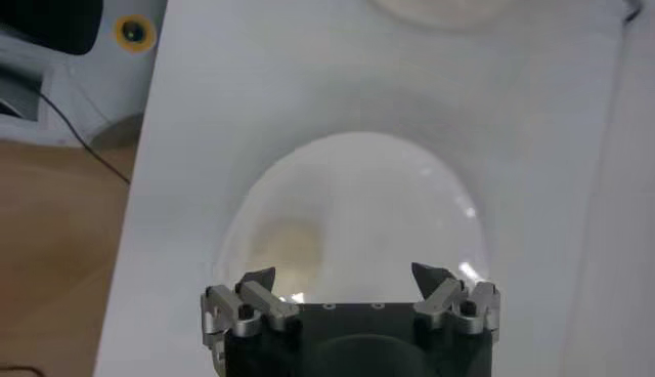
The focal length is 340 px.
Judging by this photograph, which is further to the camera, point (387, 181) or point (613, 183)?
point (613, 183)

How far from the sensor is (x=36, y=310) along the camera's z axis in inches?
37.48

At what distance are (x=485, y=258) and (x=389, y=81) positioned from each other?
0.245 meters

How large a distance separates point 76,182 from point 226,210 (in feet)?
2.813

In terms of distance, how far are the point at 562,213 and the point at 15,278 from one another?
1301mm

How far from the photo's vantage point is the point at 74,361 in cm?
99.7

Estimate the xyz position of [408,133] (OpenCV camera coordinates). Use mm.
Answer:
(95, -74, 408)

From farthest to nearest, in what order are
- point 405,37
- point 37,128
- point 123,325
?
point 37,128 → point 405,37 → point 123,325

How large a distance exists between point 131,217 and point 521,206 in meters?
0.472

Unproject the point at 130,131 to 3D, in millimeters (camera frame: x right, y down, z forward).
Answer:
(-535, -169, 896)

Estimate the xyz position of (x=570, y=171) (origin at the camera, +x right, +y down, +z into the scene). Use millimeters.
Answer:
(337, -32, 468)

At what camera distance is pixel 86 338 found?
3.289 ft

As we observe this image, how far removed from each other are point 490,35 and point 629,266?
13.63 inches

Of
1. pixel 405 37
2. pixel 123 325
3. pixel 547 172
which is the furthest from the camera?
pixel 547 172

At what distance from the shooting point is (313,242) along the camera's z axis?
1.246 ft

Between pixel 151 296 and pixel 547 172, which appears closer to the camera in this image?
pixel 151 296

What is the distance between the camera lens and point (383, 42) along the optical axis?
1.299 ft

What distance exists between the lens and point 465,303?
0.538 ft

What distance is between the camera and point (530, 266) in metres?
0.459

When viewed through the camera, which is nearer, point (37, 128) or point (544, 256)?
point (544, 256)

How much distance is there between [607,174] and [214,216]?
0.534m

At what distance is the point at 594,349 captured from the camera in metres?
0.450

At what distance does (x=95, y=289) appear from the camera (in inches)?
39.24
